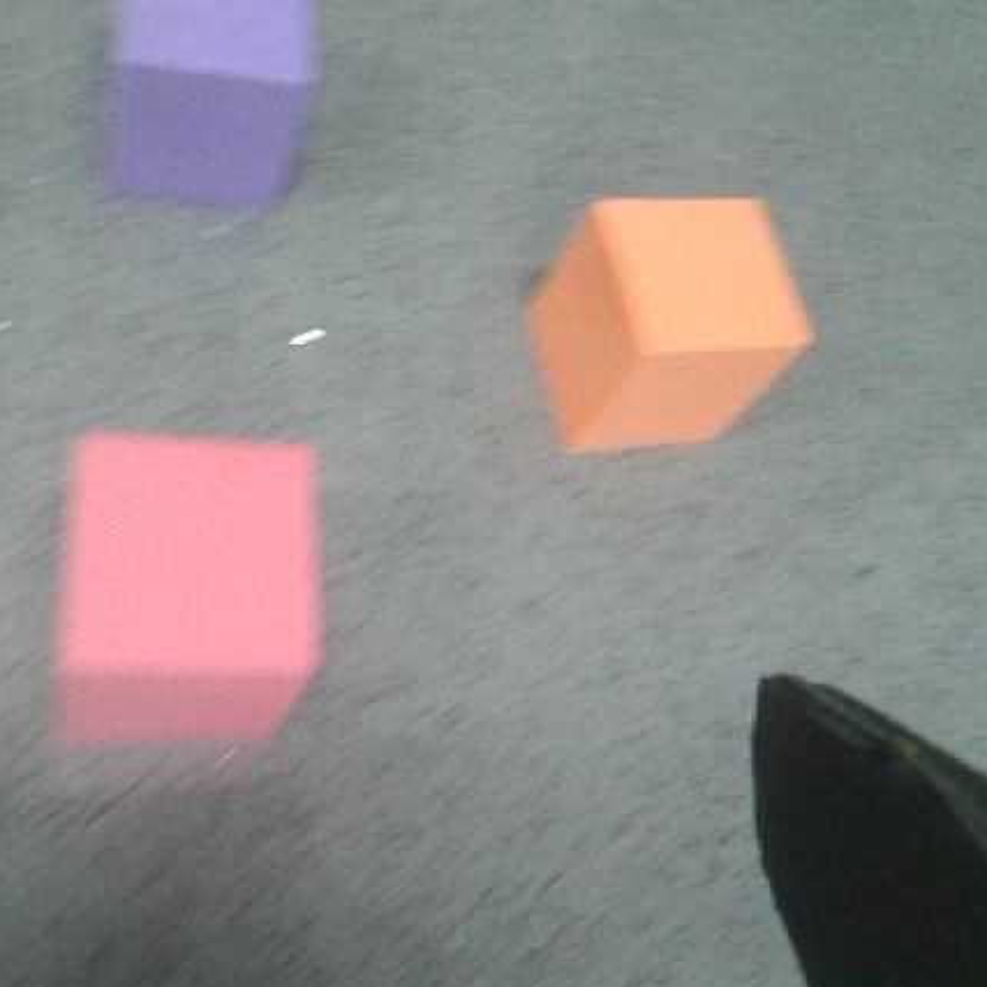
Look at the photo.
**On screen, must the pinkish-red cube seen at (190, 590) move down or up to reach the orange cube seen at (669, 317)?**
up

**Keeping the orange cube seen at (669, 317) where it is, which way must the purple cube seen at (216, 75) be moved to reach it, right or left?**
right

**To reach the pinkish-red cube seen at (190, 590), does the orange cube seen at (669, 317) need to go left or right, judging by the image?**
left

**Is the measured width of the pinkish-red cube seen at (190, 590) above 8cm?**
no

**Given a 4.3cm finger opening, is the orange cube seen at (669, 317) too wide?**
yes

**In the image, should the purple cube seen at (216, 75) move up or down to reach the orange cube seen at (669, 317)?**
down

